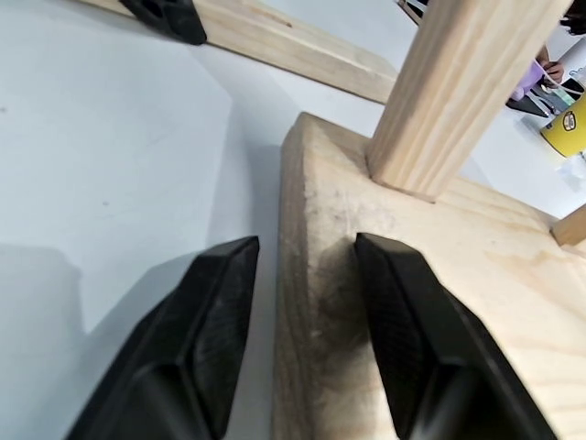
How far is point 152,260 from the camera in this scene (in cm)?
9.6

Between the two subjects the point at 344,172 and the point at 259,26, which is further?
the point at 259,26

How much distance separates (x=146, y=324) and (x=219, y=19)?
0.195 meters

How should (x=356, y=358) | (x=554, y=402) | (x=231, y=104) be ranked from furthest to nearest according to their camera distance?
(x=231, y=104) > (x=554, y=402) > (x=356, y=358)

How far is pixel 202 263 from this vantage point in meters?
0.073

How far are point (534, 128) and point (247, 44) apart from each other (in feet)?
1.747

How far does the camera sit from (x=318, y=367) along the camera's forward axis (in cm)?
7.4

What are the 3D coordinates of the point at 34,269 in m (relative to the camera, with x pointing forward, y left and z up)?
(0.080, 0.076, -0.010)

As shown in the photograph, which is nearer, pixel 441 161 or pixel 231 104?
pixel 441 161

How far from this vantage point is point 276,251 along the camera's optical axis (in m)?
0.119

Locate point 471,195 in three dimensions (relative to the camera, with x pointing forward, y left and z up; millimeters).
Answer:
(164, -102, 23)

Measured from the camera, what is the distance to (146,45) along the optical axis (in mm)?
160

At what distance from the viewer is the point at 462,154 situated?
4.89 inches

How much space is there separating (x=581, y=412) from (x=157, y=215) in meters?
0.184

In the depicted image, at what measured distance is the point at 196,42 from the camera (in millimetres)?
178

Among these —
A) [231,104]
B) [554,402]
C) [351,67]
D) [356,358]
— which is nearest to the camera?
[356,358]

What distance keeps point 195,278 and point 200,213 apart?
52 millimetres

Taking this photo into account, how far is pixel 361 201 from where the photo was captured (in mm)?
119

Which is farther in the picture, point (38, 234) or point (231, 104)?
point (231, 104)

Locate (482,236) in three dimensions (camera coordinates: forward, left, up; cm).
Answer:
(14.5, -9.7, -0.1)

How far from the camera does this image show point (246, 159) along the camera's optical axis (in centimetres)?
14.2

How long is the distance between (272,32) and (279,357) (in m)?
0.204

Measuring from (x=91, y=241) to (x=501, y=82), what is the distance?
0.518ft
